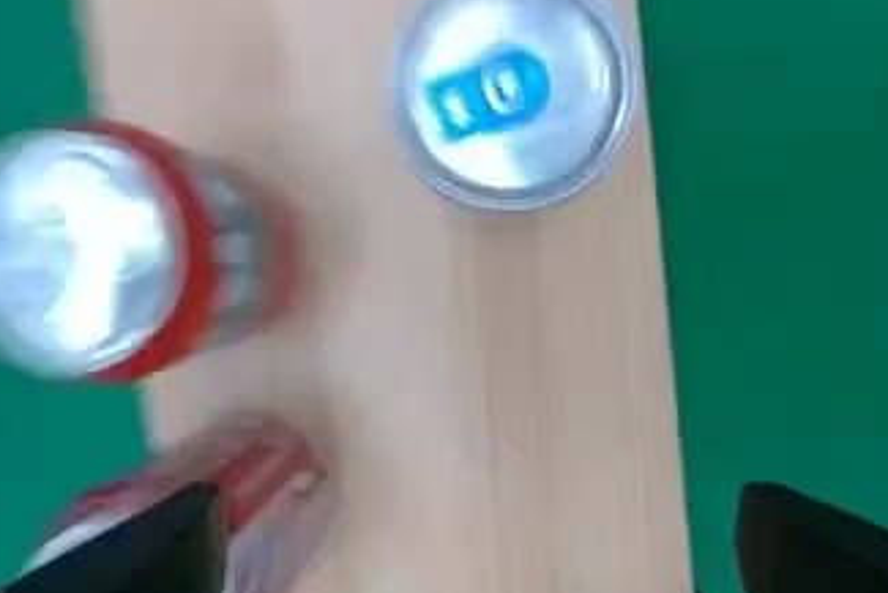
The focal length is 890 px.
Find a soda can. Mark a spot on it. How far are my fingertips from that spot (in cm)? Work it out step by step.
Where the fingertips would meet: at (484, 523), depth ≈ 11.0 cm
Soda can: at (124, 250), depth ≈ 20.1 cm
Forward = object depth - fingertip depth = 20.1 - 11.0 = 9.1 cm
Right of the fingertips ≈ -7.3 cm
Down from the fingertips ≈ -4.6 cm
Distance = √(forward² + right² + down²) = √(9.1² + (-7.3)² + (-4.6)²) = 12.5 cm
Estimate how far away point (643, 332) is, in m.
0.315
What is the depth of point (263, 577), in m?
0.230
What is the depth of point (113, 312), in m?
0.205
